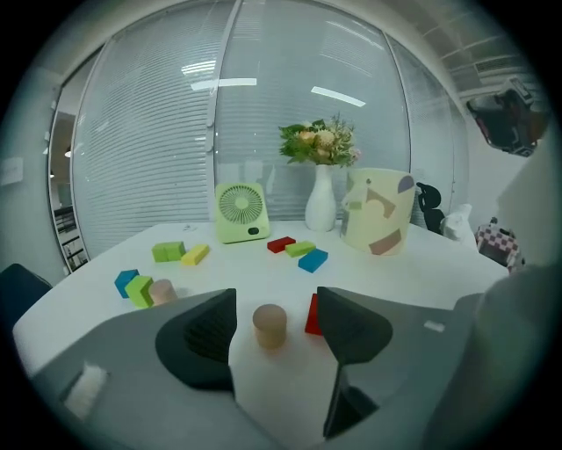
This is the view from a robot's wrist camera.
How far from pixel (184, 143) is the container near (377, 211)?
Answer:
64.5 cm
How far from the tan cylinder block near (270, 325) is pixel (276, 243)?
Answer:
20.1 cm
How far from pixel (164, 152) is pixel (263, 105)?
Answer:
42.9 cm
